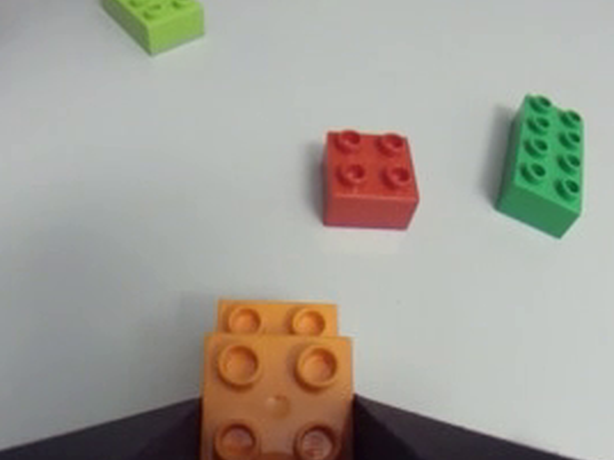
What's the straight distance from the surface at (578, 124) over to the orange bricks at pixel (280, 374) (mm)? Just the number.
185
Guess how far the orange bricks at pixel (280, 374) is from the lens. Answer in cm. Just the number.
10.8
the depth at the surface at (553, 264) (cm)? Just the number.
19.4
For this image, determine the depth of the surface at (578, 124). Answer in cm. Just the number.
21.3
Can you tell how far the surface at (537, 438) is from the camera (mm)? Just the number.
153
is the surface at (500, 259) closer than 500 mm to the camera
yes
